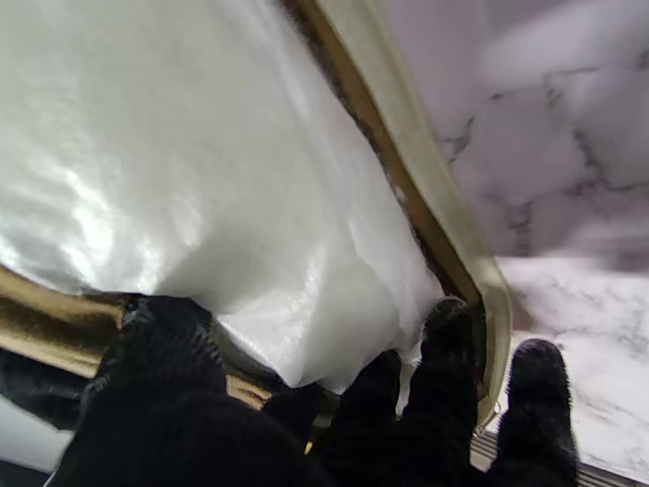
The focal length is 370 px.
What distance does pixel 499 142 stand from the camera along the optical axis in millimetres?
120

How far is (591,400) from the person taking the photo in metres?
0.244

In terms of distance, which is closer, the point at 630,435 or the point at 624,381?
the point at 624,381

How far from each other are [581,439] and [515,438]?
1.070 ft

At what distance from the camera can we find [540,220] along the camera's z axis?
13.8 centimetres

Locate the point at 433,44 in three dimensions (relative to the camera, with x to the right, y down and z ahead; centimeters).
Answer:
(3.0, -5.6, 10.5)

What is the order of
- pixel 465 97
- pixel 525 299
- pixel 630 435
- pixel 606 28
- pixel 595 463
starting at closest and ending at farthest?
pixel 606 28
pixel 465 97
pixel 525 299
pixel 630 435
pixel 595 463

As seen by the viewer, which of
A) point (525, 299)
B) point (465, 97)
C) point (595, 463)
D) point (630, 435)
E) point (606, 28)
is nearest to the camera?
point (606, 28)

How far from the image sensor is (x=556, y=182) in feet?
0.398

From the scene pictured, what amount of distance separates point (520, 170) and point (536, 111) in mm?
23

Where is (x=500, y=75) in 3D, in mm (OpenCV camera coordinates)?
(49, -46, 103)

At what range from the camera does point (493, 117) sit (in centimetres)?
11.4

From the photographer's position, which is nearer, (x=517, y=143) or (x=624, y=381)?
(x=517, y=143)

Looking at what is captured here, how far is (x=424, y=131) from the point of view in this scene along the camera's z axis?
109 mm

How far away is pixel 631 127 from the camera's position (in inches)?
3.83

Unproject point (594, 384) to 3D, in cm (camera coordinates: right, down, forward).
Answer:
(16.9, 8.8, 22.3)

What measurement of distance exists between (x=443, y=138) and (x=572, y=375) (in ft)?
0.664

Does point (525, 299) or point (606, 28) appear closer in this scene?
point (606, 28)

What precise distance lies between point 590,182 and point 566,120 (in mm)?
25

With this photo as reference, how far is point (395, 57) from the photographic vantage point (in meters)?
0.096

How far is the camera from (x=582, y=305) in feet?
0.548

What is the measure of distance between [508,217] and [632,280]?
5.6 cm
